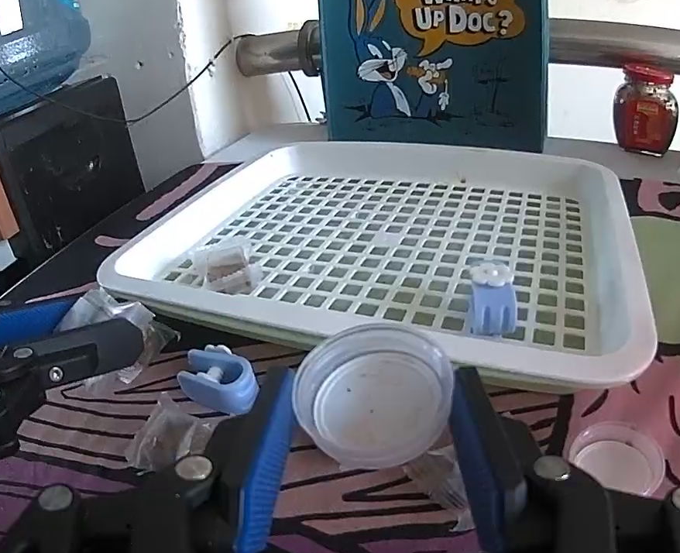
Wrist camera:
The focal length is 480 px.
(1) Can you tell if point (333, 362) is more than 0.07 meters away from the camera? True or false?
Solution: True
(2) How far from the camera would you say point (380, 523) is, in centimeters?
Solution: Approximately 16.2 centimeters.
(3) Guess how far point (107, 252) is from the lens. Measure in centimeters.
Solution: Close to 37.7 centimeters.
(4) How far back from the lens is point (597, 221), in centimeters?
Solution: It's about 29.1 centimeters away.
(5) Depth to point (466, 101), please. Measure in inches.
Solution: The depth is 19.0 inches.
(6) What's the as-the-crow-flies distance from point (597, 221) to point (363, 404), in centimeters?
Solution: Roughly 24.9 centimeters.
